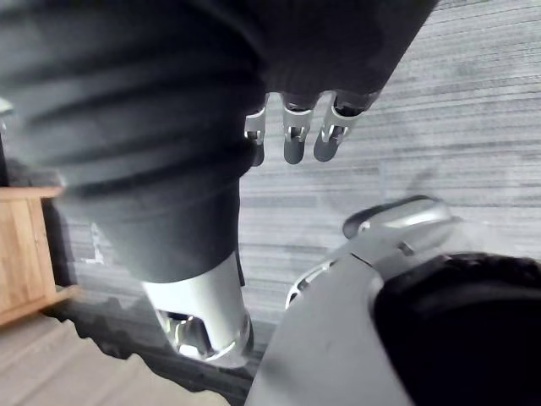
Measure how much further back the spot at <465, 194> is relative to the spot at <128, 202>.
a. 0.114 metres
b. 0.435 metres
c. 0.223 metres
b
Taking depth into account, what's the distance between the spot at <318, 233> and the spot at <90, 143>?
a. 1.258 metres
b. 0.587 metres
b
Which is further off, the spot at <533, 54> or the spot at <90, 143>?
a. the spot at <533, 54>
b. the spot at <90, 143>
a
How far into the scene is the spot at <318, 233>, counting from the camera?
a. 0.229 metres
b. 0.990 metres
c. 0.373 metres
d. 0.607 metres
d
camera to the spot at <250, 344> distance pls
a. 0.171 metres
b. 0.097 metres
b
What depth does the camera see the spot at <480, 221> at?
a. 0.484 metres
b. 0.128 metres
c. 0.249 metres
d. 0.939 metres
a
